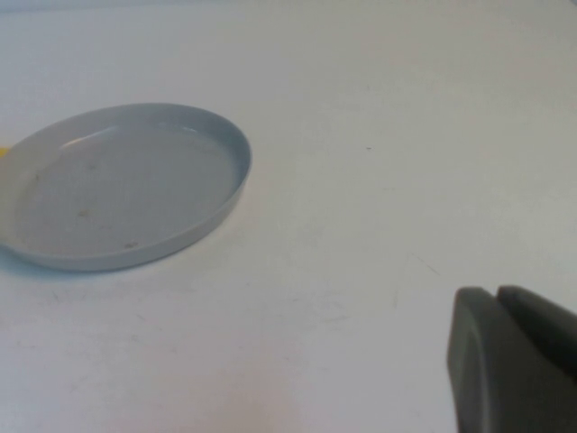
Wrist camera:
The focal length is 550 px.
Operator: i need the depth for the blue-grey plate at column 117, row 189
Robot: 393 mm
Operator: i need the depth for the spot at column 68, row 124
Robot: 442 mm
Operator: In the actual world, the spot at column 458, row 270 is how far from the blue-grey plate at column 117, row 189?
Robot: 239 mm
Operator: From the camera's point of view, how much farther is the spot at column 235, row 176 than the spot at column 306, row 346?
Robot: 114 mm
